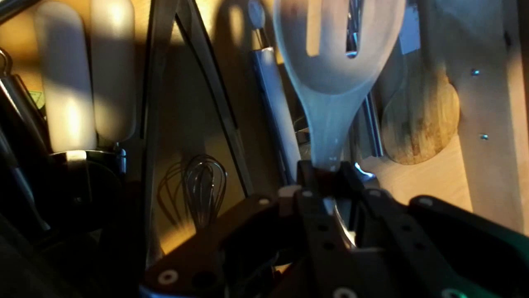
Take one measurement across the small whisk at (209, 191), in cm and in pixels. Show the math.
Physical size ≈ 3.7 cm
Endpoints: (185, 193), (225, 190)
Size in pixels = √((225 - 185)² + (193 - 190)²) = 40 px
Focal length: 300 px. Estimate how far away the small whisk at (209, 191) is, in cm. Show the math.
Depth = focal length · physical size / size in pixels = 300 · 3.7 / 40 = 27.8 cm
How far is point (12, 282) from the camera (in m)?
0.117
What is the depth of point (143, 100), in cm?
23.8
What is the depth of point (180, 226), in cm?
28.9
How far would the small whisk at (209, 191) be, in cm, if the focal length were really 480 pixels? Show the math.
Depth = focal length · physical size / size in pixels = 480 · 3.7 / 40 = 44.4 cm
